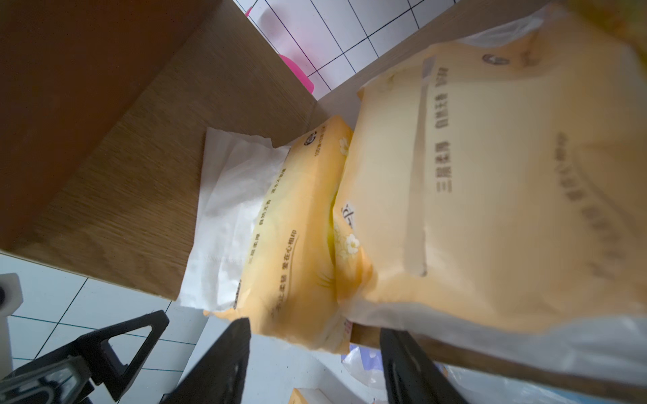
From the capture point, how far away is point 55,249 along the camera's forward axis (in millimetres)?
129

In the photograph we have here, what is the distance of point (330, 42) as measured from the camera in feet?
1.62

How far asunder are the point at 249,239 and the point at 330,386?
263 mm

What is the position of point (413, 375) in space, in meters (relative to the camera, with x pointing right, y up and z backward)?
(0.030, -0.051, -0.071)

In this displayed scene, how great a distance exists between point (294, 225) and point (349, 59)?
0.51 m

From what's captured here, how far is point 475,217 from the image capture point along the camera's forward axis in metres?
0.06

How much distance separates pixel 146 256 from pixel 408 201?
6.65 inches

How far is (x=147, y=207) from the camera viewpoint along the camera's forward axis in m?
0.16

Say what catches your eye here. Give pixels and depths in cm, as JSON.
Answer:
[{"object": "pale cream pack", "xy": [490, 174], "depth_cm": 6.2}, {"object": "yellow-orange pack", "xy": [297, 227], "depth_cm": 11.1}, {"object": "loose white tissue", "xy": [231, 195], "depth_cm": 15.6}]

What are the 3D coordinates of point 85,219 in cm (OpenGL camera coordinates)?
(-14.1, -1.0, -13.7)

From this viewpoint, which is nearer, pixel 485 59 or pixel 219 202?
pixel 485 59

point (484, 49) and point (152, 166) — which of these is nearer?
point (484, 49)

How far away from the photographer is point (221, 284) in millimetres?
133

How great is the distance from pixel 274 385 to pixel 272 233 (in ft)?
1.13

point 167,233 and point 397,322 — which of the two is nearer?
point 397,322

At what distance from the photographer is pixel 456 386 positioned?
21.1 cm

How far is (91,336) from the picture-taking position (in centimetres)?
18.4

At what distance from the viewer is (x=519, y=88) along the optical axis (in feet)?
0.22
